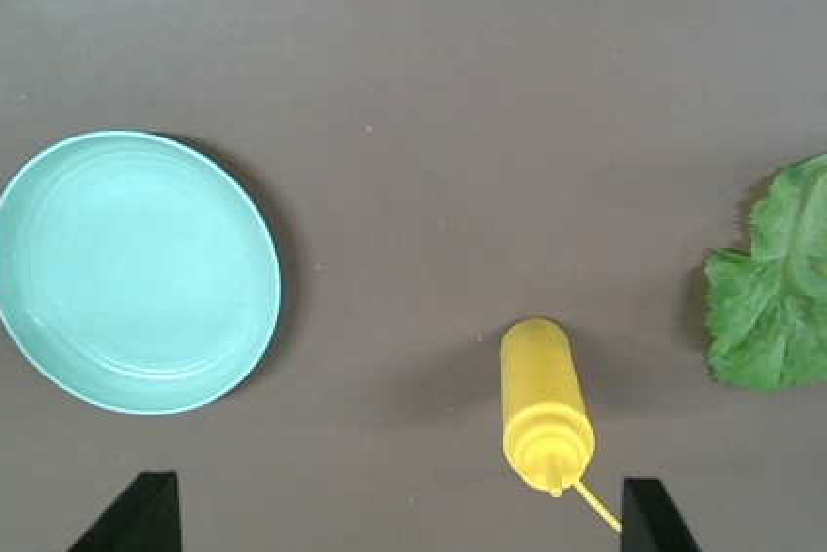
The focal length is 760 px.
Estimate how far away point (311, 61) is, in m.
0.488
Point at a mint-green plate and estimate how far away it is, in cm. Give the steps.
Position in the image: (133, 264)
Opposite edges: (26, 164), (241, 379)
Size in the image = √((241 - 26)² + (379 - 164)²) = 304 px
True size ≈ 20.0 cm
Distance = focal length × true size / size in the image = 760 × 20.0 / 304 = 50.0 cm
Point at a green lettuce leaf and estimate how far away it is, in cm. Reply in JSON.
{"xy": [788, 305], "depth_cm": 50.6}
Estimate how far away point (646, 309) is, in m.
0.519
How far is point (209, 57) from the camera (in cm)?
49.0
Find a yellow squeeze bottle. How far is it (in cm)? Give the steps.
Position in the image: (551, 441)
Opposite edges: (504, 409), (584, 405)
Size in the image = √((584 - 504)² + (409 - 405)²) = 80 px
True size ≈ 4.2 cm
Distance = focal length × true size / size in the image = 760 × 4.2 / 80 = 39.9 cm
